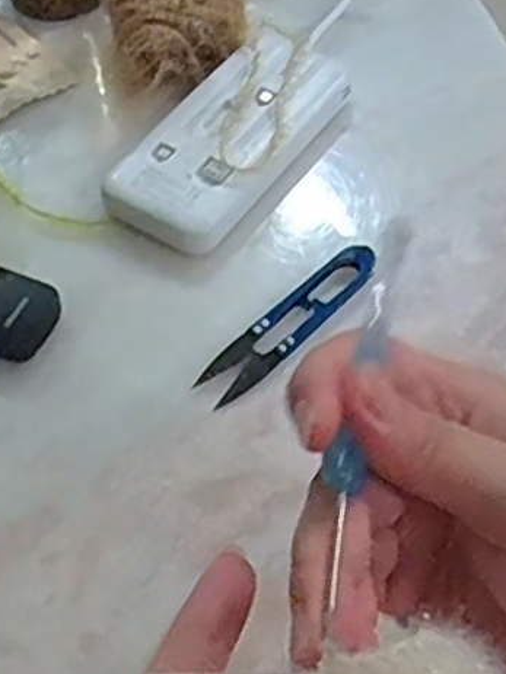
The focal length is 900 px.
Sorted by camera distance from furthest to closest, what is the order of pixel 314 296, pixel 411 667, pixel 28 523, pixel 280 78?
1. pixel 280 78
2. pixel 314 296
3. pixel 28 523
4. pixel 411 667

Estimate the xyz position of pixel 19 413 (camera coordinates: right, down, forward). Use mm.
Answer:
(-98, 32, 377)

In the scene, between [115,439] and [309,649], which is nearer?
[309,649]

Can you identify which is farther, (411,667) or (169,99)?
(169,99)

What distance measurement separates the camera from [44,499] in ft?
1.166

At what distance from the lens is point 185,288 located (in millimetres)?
411

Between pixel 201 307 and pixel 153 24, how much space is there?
17.3 centimetres

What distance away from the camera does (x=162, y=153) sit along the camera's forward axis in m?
0.440

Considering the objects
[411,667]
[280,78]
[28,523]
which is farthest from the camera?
[280,78]

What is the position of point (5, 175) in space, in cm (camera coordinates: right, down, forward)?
(-13.0, -8.4, 45.8)

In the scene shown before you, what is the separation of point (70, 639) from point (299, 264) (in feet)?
0.610

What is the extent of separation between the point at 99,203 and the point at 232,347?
0.110 meters

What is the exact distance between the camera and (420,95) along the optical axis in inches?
19.14

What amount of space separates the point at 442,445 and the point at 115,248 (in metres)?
0.237

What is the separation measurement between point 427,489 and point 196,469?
0.494ft

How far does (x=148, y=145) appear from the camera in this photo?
17.62 inches

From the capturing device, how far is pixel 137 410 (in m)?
0.378

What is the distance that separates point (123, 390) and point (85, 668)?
4.40 inches

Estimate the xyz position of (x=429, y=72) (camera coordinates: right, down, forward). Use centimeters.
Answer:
(9.8, -14.6, 49.1)

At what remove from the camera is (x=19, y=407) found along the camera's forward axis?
1.242 feet

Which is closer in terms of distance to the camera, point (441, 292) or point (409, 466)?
point (409, 466)

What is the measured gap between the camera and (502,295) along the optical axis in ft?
1.340

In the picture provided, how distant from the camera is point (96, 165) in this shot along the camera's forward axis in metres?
0.463
